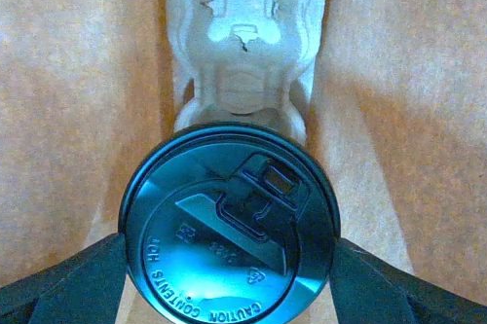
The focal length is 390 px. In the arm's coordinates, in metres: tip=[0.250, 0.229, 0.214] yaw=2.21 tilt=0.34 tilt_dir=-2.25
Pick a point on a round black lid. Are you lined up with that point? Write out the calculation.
Round black lid: at (228, 231)
Spot straight below the gripper: (226, 243)
Offset right in the image ≈ 0.001 m
Offset up in the image ≈ 0.008 m
Image right, in the arm's axes = (cos(yaw), sin(yaw)) = (cos(2.21), sin(2.21)) = (-0.597, 0.803)
Image up, in the arm's axes = (-sin(yaw), cos(yaw)) = (-0.803, -0.597)
Move = offset right * image right + offset up * image up = 0.001 * (-0.597, 0.803) + 0.008 * (-0.803, -0.597) = (-0.007, -0.004) m
New position = tip + move = (0.250, 0.229) + (-0.007, -0.004) = (0.243, 0.225) m
Distance to move = sqrt((-0.007)^2 + (-0.004)^2) = 0.008 m
Lined up (within 0.02 m)? 0.008 < 0.02, so yes
